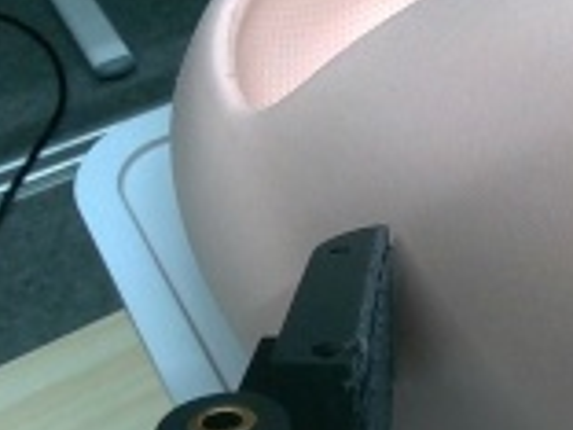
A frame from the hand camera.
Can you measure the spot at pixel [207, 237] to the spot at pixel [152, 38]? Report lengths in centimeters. ~147.1 centimeters
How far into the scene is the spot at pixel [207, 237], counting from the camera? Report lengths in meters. I'd estimate 0.159 meters.
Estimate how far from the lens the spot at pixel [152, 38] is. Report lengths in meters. 1.573 meters or so.
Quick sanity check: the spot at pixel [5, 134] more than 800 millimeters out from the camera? Yes
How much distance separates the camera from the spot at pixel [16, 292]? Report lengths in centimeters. Somewhere near 125.3 centimeters.
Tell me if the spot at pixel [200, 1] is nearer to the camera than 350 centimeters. Yes
